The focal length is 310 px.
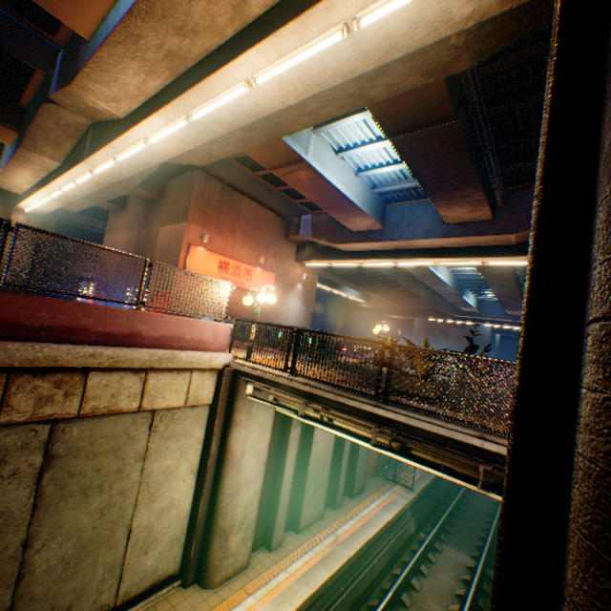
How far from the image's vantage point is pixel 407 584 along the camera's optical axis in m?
11.2

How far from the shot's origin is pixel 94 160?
11.7m

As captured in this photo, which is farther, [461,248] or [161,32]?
[461,248]

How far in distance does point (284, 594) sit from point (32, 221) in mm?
26702

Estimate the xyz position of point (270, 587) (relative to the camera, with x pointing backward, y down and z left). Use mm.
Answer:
(-8688, 8022, 991)

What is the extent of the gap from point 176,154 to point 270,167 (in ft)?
13.2

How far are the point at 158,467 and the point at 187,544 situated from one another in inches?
105

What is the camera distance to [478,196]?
12469 millimetres

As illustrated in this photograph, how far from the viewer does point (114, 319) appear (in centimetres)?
682

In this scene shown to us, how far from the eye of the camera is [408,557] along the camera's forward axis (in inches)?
492

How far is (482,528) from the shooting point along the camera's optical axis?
15797 millimetres

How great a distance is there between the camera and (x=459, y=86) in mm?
8500

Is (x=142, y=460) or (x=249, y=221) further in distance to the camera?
(x=249, y=221)

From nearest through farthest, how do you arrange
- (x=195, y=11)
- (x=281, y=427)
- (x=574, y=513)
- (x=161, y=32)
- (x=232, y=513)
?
1. (x=574, y=513)
2. (x=195, y=11)
3. (x=161, y=32)
4. (x=232, y=513)
5. (x=281, y=427)

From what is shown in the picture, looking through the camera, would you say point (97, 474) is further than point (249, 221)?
No

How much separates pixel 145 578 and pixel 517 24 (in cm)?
1432

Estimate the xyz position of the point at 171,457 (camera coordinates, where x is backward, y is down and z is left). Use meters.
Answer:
(-7.97, 3.97, 3.50)

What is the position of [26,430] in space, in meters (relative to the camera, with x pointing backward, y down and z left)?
(-5.68, 2.31, 5.19)

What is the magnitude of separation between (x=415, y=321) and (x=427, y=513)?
44.3m

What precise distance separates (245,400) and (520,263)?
1465cm

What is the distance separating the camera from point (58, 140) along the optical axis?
41.8ft

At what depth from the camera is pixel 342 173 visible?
13.9 metres

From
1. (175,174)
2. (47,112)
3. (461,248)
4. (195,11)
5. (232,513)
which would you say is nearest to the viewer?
(195,11)
